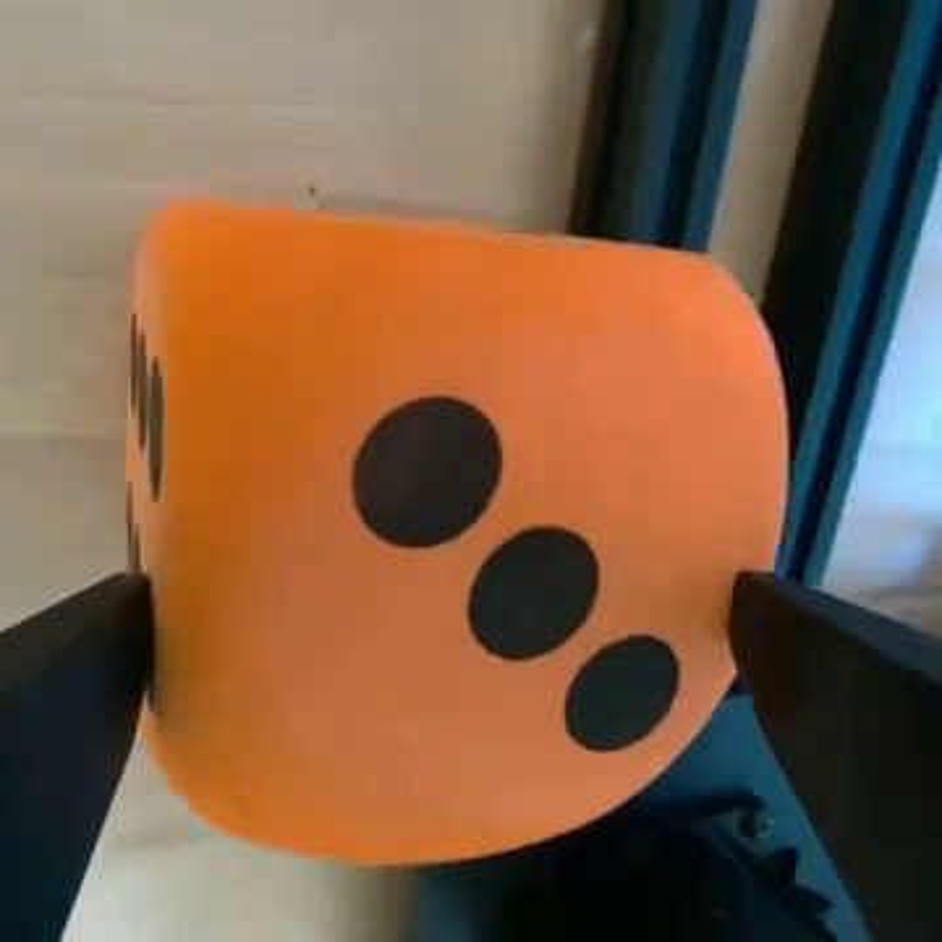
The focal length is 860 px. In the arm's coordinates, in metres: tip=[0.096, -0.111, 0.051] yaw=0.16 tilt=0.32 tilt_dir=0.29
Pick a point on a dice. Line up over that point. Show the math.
Dice: at (456, 430)
Spot straight below the gripper: (457, 615)
Gap right in the image ≈ -0.004 m
Gap up in the image ≈ 0.027 m
Image right, in the arm's axes = (cos(yaw), sin(yaw)) = (cos(0.16), sin(0.16)) = (0.987, 0.159)
Image up, in the arm's axes = (-sin(yaw), cos(yaw)) = (-0.159, 0.987)
Move = gap right * image right + gap up * image up = -0.004 * (0.987, 0.159) + 0.027 * (-0.159, 0.987) = (-0.008, 0.026) m
New position = tip + move = (0.096, -0.111) + (-0.008, 0.026) = (0.088, -0.085) m
Distance to move = sqrt((-0.008)^2 + 0.026^2) = 0.027 m
Lined up before moving (within 0.02 m)? 0.027 >= 0.02, so no
